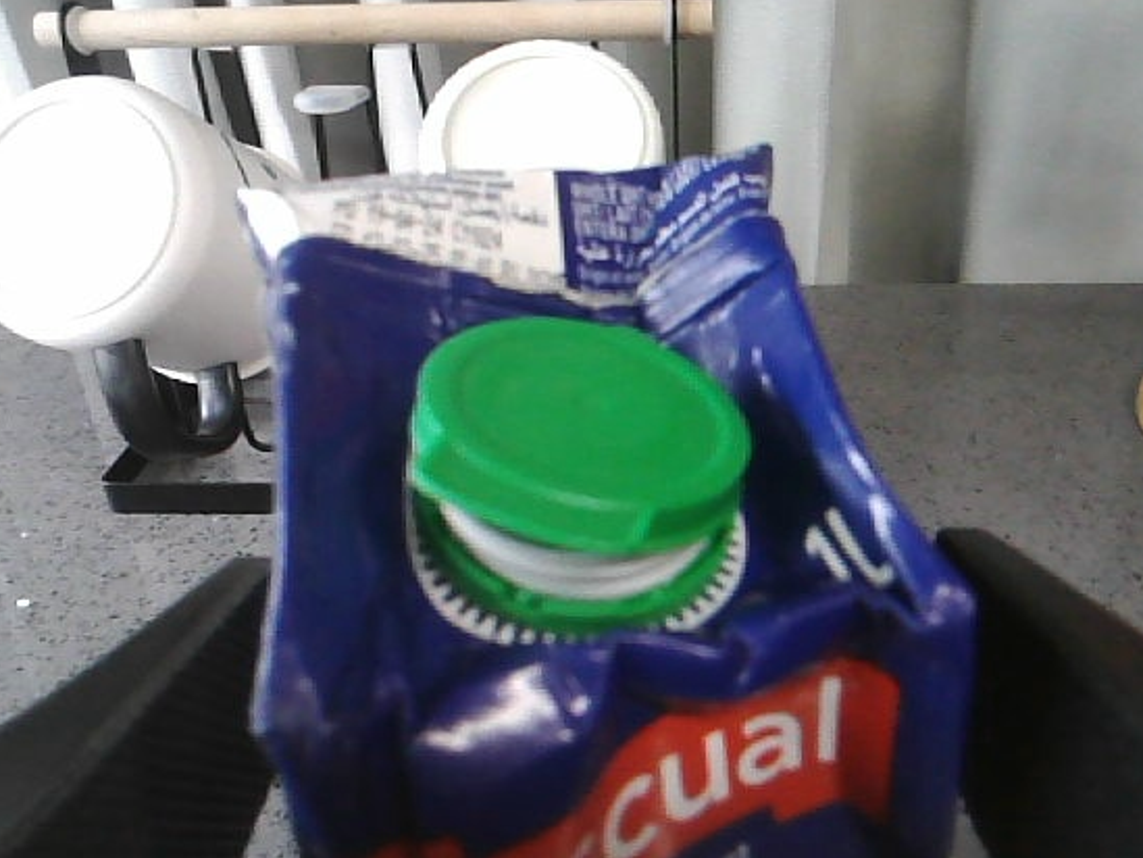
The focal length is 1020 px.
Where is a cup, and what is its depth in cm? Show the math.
Location: (107, 238)
Edge pixels: (95, 346), (159, 94)
Size in the image = sqrt((159 - 95)^2 + (346 - 94)^2) = 260 px
Physical size ≈ 7.9 cm
Depth = focal length * physical size / size in the image = 1020 * 7.9 / 260 = 31.0 cm
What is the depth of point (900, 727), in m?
0.085
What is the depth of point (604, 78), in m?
0.316
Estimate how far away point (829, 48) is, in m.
0.487
